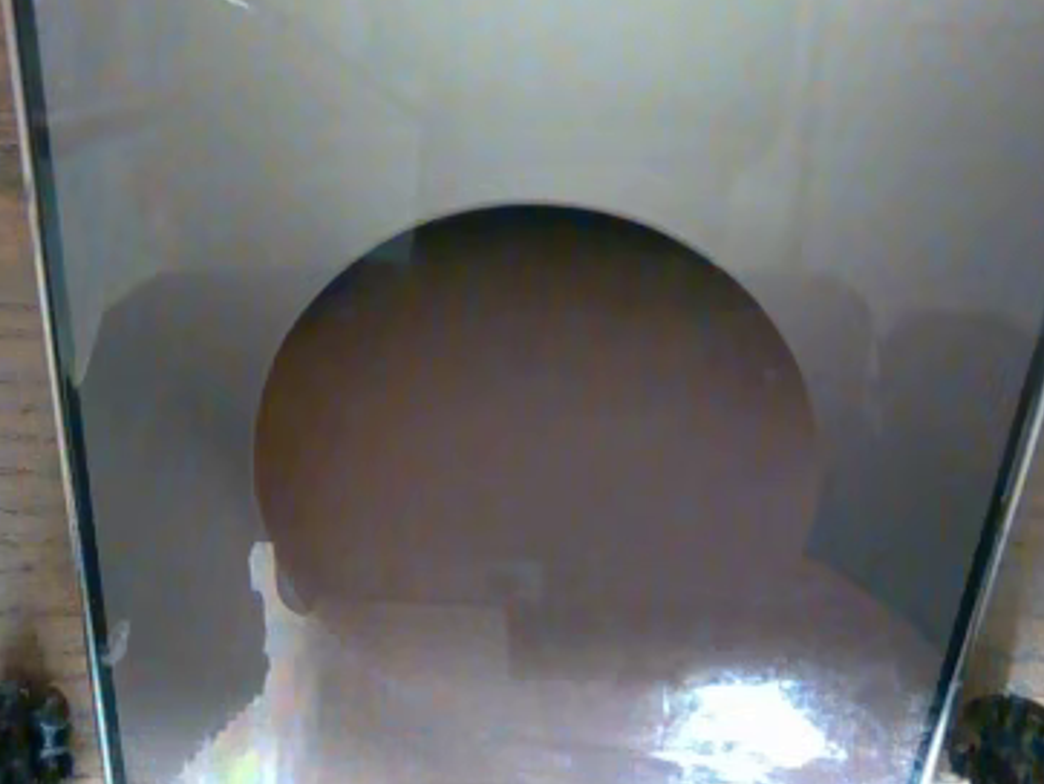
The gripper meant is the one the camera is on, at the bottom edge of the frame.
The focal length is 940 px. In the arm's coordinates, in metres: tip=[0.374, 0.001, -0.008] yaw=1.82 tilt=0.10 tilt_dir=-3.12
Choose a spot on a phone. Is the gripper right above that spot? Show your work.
Phone: pixel (566, 200)
Spot straight below the gripper: (523, 747)
Error right in the picture ≈ 0.003 m
Error up in the picture ≈ 0.055 m
Picture right, in the arm's axes = (cos(yaw), sin(yaw)) = (cos(1.82), sin(1.82)) = (-0.247, 0.969)
Picture up, in the arm's axes = (-sin(yaw), cos(yaw)) = (-0.969, -0.247)
Move = error right · picture right + error up · picture up = 0.003 · (-0.247, 0.969) + 0.055 · (-0.969, -0.247) = (-0.054, -0.011) m
Goal = tip + move = (0.374, 0.001) + (-0.054, -0.011) = (0.320, -0.010) m
Length of the move = √((-0.054)² + (-0.011)²) = 0.055 m
Lined up (within 0.02 m)? 0.055 ≥ 0.02, so no
